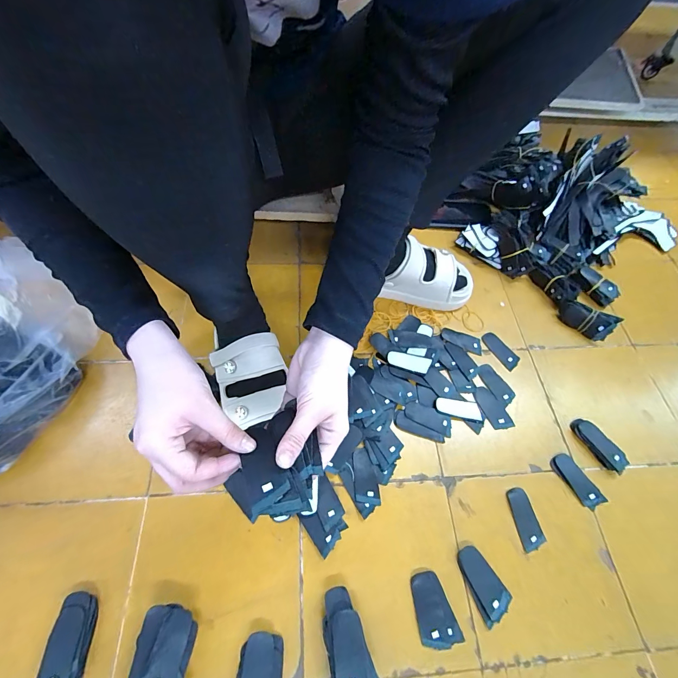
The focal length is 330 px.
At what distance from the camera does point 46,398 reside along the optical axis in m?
0.438

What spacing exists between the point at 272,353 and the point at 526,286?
1.669 feet

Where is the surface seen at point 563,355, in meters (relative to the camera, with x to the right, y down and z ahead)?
(0.389, 0.030, 0.574)

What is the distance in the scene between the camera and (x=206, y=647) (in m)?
0.354

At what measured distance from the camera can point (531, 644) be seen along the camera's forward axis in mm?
369

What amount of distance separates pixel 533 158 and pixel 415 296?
395 millimetres

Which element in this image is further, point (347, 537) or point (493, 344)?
point (493, 344)

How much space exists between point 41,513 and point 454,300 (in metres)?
0.678

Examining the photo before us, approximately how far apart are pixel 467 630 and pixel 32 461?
1.952 feet

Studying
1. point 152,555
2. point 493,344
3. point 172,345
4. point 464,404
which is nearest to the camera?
point 172,345

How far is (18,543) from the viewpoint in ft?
1.317

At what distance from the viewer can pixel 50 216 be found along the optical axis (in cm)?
27.1

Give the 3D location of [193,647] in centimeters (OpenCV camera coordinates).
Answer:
(-15.8, 33.7, 35.0)

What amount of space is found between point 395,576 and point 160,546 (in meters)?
0.294

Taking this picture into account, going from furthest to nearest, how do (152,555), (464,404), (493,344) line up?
(493,344) > (464,404) > (152,555)

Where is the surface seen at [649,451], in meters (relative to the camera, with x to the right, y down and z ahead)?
(0.454, 0.165, 0.482)

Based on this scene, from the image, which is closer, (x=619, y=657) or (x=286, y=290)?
(x=619, y=657)

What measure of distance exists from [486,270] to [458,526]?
46.5 centimetres

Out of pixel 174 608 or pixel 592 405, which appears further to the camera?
pixel 592 405

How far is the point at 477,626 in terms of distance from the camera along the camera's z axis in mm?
376

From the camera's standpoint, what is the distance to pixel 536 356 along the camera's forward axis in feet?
1.869

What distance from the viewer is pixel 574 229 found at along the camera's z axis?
659 millimetres

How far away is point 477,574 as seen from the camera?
40.0cm
